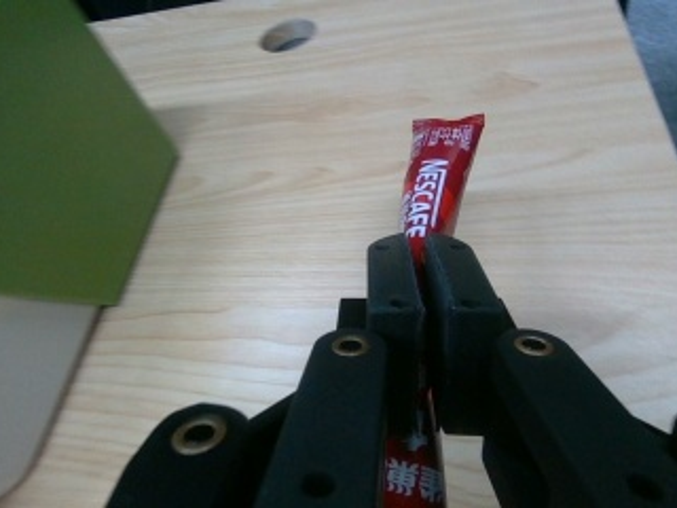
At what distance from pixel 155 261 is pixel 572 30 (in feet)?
1.01

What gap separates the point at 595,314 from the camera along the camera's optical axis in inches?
7.43

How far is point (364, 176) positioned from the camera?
27.0 centimetres

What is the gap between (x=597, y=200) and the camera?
0.722ft

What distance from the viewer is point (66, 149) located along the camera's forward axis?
0.761ft

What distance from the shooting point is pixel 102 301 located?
0.25m

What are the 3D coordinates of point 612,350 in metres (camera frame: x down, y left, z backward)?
(0.039, -0.111, -0.179)

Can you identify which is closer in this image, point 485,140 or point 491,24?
point 485,140

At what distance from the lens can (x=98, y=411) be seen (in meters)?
0.22

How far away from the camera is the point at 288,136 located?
310 mm

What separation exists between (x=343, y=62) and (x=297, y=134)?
8.1 centimetres

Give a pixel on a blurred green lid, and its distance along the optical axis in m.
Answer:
(22, 149), 0.209 m

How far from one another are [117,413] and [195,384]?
0.04m

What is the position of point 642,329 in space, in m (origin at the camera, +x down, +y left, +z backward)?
(0.031, -0.125, -0.180)

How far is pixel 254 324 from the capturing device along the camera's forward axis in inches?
9.03

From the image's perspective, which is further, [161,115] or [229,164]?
[161,115]

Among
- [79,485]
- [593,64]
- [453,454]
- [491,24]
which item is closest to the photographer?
[453,454]

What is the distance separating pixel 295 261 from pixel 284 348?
1.95 inches
